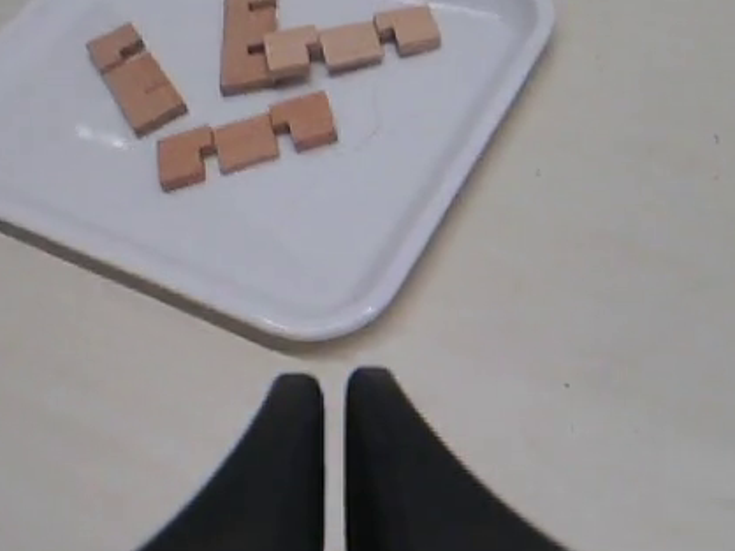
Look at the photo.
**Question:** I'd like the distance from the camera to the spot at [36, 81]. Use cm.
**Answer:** About 40.8 cm from the camera.

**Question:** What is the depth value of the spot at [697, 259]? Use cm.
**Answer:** Somewhere near 29.5 cm.

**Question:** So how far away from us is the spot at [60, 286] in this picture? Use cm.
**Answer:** The spot at [60, 286] sits about 33.3 cm away.

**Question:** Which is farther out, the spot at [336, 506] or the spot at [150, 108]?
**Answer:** the spot at [150, 108]

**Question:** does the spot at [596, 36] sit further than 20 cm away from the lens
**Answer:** Yes

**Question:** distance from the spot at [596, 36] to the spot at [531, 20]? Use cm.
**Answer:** Just about 2.7 cm.

